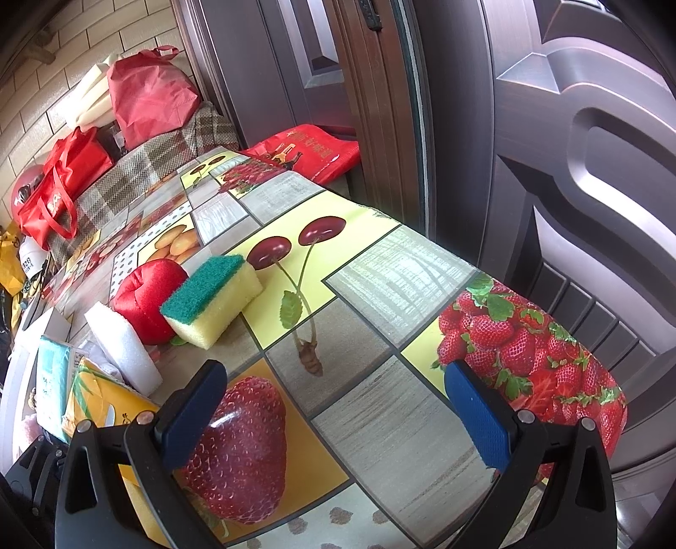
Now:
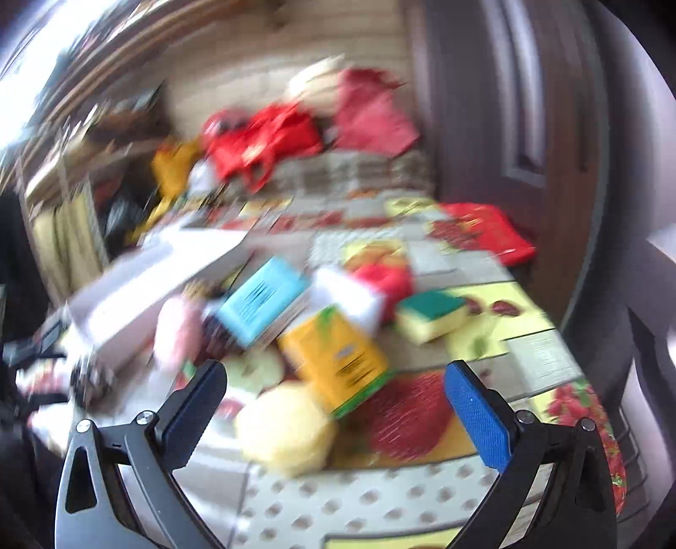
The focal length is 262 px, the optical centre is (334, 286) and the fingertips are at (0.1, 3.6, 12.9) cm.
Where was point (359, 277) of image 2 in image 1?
[120, 298]
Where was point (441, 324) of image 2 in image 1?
[218, 308]
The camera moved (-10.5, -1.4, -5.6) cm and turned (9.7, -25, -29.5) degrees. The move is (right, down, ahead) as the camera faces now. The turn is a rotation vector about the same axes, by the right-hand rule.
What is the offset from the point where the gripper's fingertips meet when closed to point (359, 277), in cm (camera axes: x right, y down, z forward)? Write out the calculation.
Same point in image 1: (120, 298)
Lens distortion: too large to triangulate
Depth ≈ 25.9 cm
Right of the camera = (x − centre x) × depth / focal length = (359 − 334) × 25.9 / 262 = 2.5 cm
Down from the camera = (y − centre y) × depth / focal length = (277 − 286) × 25.9 / 262 = -0.9 cm
From the fingertips = (right, down, depth) − fingertips = (2.5, -0.9, 25.9) − (0.1, 3.6, 12.9) = (2.4, -4.5, 13.0) cm
Between the fingers? no
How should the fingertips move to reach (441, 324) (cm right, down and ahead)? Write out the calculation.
Same point in image 1: (218, 308)
Lens distortion: too large to triangulate
Depth ≈ 21.1 cm
Right of the camera ≈ 9.2 cm
Down from the camera ≈ 3.2 cm
From the fingertips = (right, down, depth) − fingertips = (9.2, 3.2, 21.1) − (0.1, 3.6, 12.9) = (9.1, -0.4, 8.2) cm
Between the fingers? no
